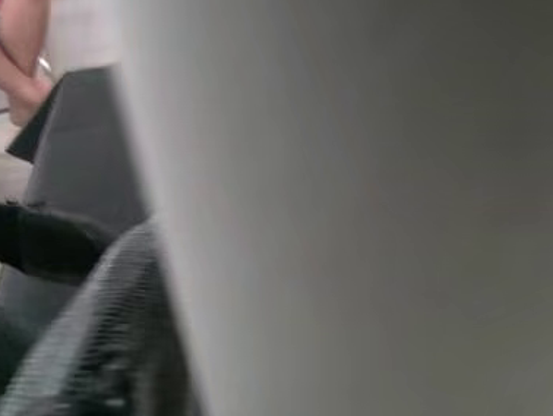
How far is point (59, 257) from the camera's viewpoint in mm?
233

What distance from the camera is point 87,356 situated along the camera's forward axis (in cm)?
6.4

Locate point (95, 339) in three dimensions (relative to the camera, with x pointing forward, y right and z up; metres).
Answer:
(0.065, -0.019, -0.014)

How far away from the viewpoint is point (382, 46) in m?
0.04

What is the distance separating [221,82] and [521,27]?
23 millimetres

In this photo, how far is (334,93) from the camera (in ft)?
0.15

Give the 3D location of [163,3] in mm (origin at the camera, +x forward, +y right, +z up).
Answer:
(48, -9, 17)

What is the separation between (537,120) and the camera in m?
0.04

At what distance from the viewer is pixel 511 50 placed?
0.139 ft

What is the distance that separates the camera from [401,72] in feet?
0.14

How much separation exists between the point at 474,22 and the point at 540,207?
0.053 ft

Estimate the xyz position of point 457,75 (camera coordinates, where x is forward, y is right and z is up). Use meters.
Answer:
(0.044, 0.014, 0.010)

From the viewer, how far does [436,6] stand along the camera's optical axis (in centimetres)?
4.2

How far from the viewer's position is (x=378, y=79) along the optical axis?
45mm
